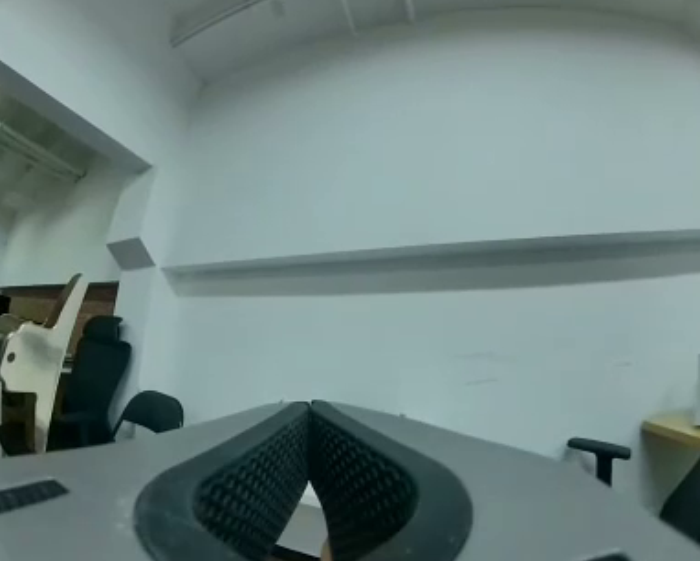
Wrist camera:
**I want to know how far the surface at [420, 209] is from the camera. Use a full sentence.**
The depth of the surface at [420, 209] is 109.7 centimetres.

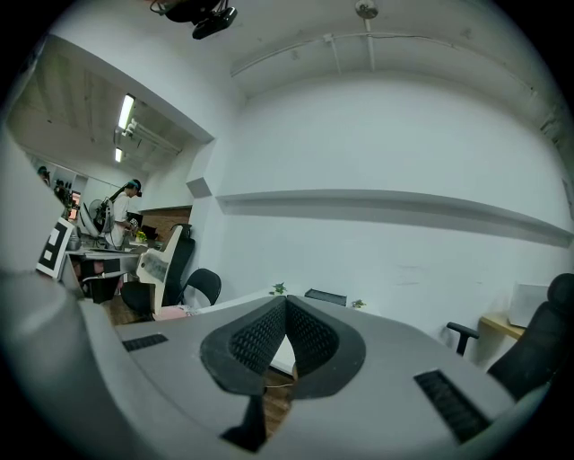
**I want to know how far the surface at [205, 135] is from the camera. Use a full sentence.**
The depth of the surface at [205, 135] is 122.8 centimetres.

